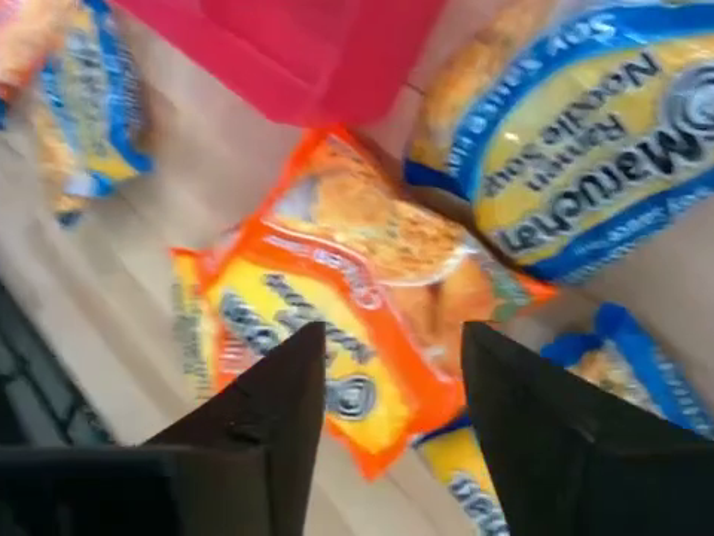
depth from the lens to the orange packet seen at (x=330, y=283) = 219mm.
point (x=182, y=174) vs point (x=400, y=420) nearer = Point (x=400, y=420).
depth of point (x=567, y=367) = 187mm.
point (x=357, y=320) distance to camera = 213mm.
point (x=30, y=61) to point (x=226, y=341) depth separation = 105mm.
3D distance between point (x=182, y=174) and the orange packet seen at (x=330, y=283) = 170mm.
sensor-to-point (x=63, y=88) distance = 341mm.
